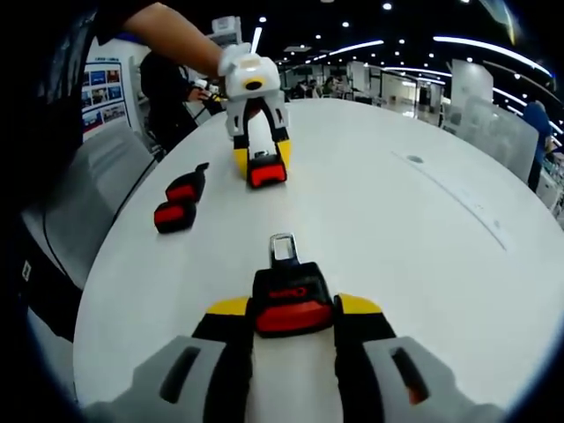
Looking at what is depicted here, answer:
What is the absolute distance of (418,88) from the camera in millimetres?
3590

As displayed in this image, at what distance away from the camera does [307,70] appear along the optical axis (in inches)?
184.58

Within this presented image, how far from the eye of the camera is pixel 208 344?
0.181ft

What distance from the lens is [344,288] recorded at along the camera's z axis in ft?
0.429

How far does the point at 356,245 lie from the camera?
0.531 ft

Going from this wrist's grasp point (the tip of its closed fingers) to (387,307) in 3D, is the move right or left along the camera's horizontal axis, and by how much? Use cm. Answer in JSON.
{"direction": "right", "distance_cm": 6.9}

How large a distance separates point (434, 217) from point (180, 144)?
767mm

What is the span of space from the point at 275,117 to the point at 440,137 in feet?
2.140

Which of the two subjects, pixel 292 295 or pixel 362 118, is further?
pixel 362 118

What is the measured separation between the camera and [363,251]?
0.155m

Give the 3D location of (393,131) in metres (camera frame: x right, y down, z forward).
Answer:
(0.322, -0.260, 0.466)

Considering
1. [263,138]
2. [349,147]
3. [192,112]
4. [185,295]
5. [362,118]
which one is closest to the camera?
[185,295]

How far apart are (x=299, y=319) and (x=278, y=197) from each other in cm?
15.9

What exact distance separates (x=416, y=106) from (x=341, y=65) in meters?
2.694

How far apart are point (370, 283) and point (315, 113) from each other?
0.767m

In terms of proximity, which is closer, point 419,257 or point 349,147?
point 419,257

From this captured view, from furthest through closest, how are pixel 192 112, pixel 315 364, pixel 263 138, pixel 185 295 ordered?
pixel 192 112 → pixel 263 138 → pixel 185 295 → pixel 315 364

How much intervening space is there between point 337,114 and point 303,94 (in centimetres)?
522.9

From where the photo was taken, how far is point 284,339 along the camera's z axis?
104 mm

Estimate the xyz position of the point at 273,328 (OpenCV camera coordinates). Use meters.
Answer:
(-0.009, 0.065, 0.094)

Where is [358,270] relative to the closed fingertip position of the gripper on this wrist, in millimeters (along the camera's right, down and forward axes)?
(53, -17, 15)

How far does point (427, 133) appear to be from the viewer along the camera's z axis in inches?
19.56

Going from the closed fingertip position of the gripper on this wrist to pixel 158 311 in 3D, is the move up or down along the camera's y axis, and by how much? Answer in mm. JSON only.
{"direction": "down", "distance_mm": 21}

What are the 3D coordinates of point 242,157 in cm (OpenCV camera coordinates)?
(-6.6, -8.5, 25.3)

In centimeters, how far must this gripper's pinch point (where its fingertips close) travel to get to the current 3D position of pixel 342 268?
4.8

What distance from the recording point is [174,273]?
0.488 feet

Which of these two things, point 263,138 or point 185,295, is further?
point 263,138
